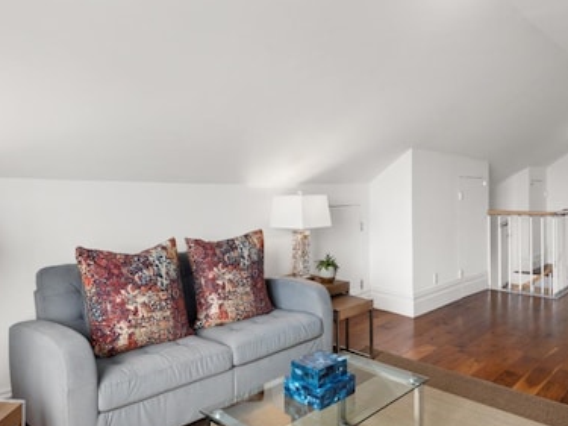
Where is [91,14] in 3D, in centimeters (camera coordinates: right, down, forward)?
(-77, -79, 184)

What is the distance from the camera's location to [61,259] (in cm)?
269

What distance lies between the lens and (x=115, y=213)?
9.73ft

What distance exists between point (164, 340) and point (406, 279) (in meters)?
3.01

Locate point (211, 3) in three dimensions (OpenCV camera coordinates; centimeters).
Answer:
(-33, -92, 209)

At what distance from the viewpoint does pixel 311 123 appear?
3.40 meters

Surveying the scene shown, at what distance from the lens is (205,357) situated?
228cm

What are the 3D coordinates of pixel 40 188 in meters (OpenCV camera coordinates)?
(-1.42, -0.14, 2.62)

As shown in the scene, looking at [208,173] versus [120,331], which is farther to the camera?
[208,173]

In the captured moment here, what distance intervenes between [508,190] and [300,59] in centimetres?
603

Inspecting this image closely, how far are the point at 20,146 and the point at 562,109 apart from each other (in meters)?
5.93

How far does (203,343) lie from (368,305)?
1.54m

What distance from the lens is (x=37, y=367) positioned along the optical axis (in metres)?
1.94

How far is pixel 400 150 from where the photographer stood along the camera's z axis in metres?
4.67

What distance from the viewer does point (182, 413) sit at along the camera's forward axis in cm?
217

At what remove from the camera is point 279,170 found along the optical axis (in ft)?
12.6

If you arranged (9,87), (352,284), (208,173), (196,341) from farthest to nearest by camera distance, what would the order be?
(352,284) → (208,173) → (196,341) → (9,87)

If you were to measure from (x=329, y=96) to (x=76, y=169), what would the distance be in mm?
1675

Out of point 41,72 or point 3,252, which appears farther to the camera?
point 3,252

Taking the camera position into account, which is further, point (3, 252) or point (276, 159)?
point (276, 159)

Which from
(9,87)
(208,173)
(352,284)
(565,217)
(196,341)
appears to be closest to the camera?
(9,87)

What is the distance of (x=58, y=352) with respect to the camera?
182cm

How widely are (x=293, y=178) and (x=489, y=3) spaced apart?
1834 millimetres
